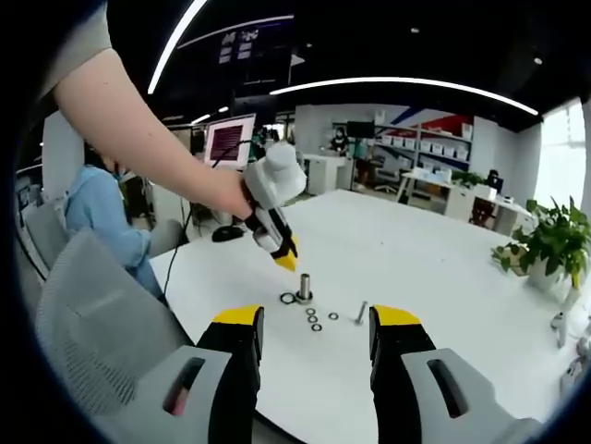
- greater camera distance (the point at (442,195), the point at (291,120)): The point at (291,120)
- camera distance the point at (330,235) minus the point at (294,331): 1.2 feet
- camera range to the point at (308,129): 19.6 feet
